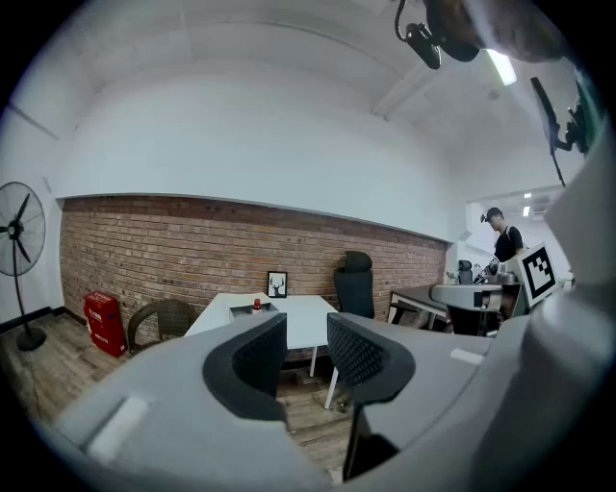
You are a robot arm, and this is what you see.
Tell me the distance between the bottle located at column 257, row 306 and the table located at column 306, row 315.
From the bottle located at column 257, row 306 to the table located at column 306, row 315 it is 30.2 cm.

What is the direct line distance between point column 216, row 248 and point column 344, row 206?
A string stretched from point column 216, row 248 to point column 344, row 206 would measure 104.2 cm.

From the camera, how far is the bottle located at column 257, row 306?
The depth of the bottle located at column 257, row 306 is 67.7 cm.

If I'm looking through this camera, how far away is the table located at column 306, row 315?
From the lens, the table located at column 306, row 315 is about 81.1 cm away.

